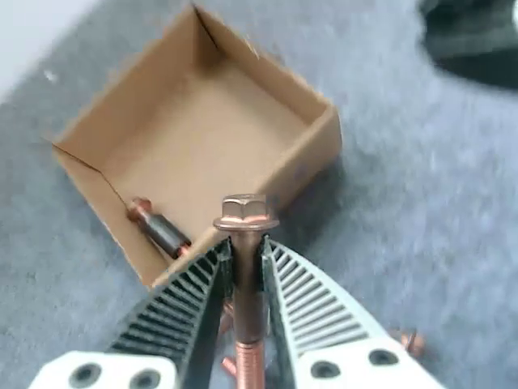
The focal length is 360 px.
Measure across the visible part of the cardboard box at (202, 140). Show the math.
Actual size ≈ 15.9 cm
Edges: (110, 233), (279, 64)
Size in the image = √((279 − 110)² + (233 − 64)²) = 239 px
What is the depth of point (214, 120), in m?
0.30
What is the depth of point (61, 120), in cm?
36.0
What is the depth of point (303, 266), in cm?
10.8
